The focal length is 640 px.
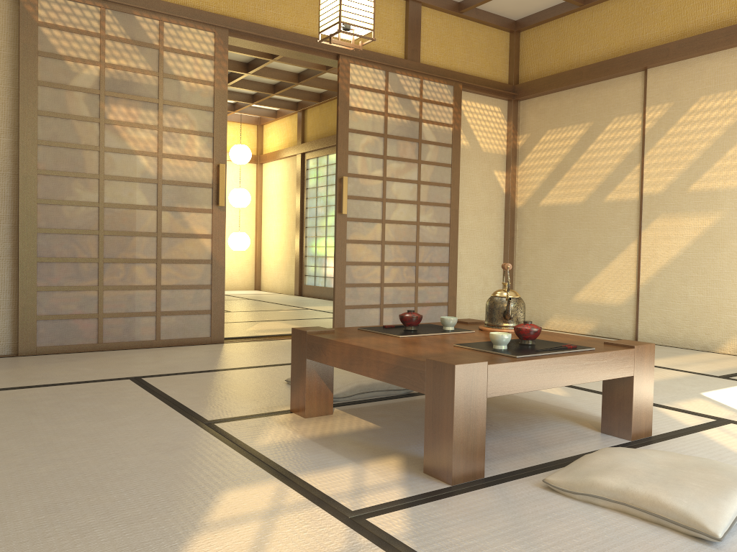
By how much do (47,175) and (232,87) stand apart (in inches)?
200

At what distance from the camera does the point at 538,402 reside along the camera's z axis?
9.60 ft

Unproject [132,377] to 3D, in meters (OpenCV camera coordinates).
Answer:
(-1.21, 0.52, 3.29)

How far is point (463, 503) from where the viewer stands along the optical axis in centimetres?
170

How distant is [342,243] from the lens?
5.18m

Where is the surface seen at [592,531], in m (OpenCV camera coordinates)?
(0.54, 0.62, 1.54)

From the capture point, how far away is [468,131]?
19.9ft

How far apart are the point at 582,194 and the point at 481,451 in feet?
14.3

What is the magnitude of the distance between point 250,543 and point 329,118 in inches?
331

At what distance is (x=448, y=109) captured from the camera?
5.77 metres

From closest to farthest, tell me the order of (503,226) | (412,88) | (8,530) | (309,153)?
(8,530) → (412,88) → (503,226) → (309,153)

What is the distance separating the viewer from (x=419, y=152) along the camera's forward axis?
18.4 feet

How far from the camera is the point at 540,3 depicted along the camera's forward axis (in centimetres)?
583

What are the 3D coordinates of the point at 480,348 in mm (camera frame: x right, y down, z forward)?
(383, 247, 2183)

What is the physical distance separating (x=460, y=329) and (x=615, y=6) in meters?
4.06

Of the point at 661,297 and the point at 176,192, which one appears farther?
the point at 661,297

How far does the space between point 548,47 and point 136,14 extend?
372 centimetres

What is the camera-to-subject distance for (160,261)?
436 cm

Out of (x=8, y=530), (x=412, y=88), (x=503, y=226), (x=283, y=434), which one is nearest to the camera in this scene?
(x=8, y=530)

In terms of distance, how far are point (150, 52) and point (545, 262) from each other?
3.88 meters

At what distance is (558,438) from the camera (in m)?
2.34

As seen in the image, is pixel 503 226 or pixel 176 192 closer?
pixel 176 192

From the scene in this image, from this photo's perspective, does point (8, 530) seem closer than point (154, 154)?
Yes
